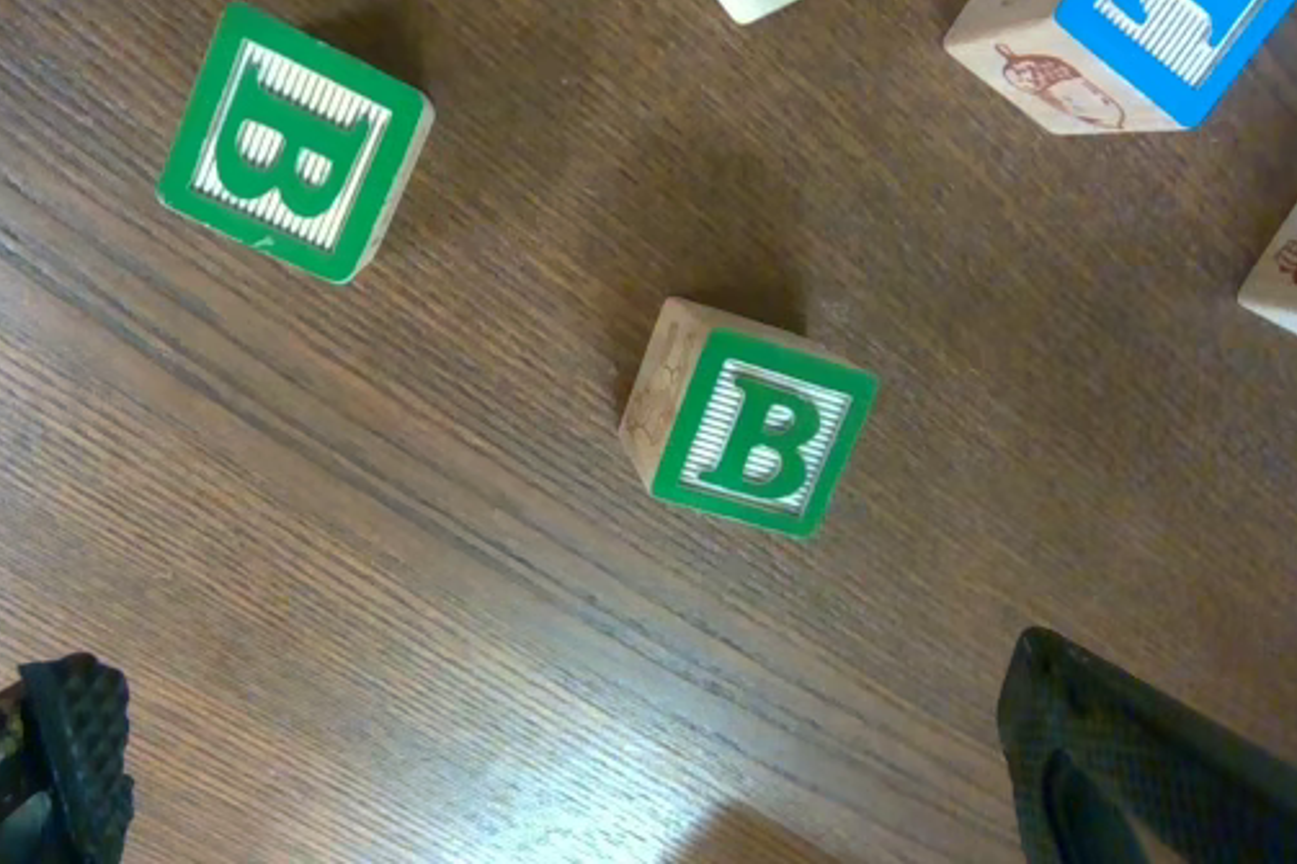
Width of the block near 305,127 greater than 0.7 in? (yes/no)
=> Yes
